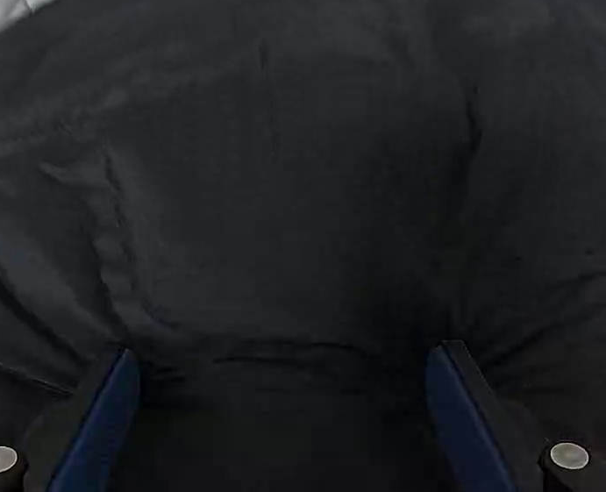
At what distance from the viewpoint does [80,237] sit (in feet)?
0.455

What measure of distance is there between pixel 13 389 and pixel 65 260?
3.9cm

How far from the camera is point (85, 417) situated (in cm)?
8.7

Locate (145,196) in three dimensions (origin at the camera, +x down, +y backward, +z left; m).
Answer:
(-0.013, -0.140, 0.042)

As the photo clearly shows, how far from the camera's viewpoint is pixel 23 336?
0.132 meters

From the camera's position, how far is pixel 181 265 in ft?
0.437

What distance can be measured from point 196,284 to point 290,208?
0.032m

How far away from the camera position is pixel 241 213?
140 millimetres

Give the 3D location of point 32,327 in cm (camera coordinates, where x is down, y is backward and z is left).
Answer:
(2.3, -13.3, 7.3)

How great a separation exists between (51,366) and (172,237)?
0.159 ft

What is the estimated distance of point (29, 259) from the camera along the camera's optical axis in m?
0.134

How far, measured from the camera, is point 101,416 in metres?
0.092

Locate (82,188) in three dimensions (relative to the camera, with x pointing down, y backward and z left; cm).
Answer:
(-1.6, -14.3, 6.2)

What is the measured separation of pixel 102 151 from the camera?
14.4 cm

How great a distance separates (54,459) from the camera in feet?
0.247
